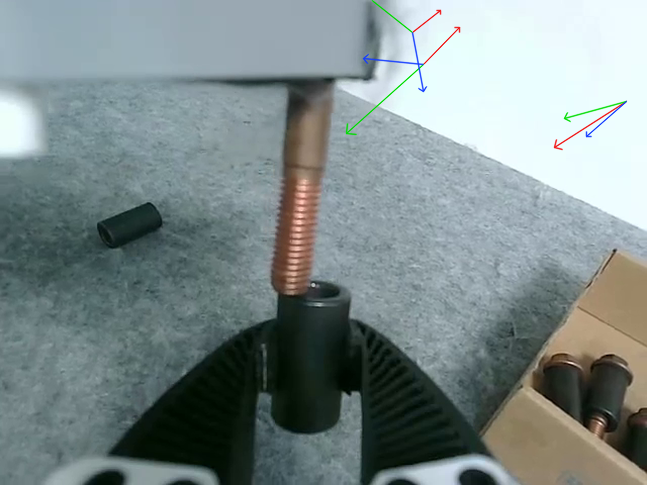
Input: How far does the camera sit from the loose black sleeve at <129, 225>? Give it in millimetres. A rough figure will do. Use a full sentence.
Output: The loose black sleeve at <129, 225> lies at roughly 278mm from the camera.
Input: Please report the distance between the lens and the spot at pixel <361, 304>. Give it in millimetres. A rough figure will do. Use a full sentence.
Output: The depth of the spot at pixel <361, 304> is 276mm.
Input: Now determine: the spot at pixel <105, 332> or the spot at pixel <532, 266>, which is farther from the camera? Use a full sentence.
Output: When the spot at pixel <105, 332> and the spot at pixel <532, 266> are compared by camera distance, the farther is the spot at pixel <532, 266>.
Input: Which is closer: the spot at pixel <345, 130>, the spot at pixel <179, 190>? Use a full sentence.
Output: In this photo, of the spot at pixel <345, 130> and the spot at pixel <179, 190>, the one closer to the camera is the spot at pixel <179, 190>.
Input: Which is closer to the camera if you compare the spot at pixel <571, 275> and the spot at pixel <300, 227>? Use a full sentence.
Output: For the spot at pixel <571, 275> versus the spot at pixel <300, 227>, closer to the camera is the spot at pixel <300, 227>.
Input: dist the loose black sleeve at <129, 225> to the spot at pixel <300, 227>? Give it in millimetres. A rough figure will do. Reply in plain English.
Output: Straight-line distance, the loose black sleeve at <129, 225> to the spot at pixel <300, 227>: 207mm.
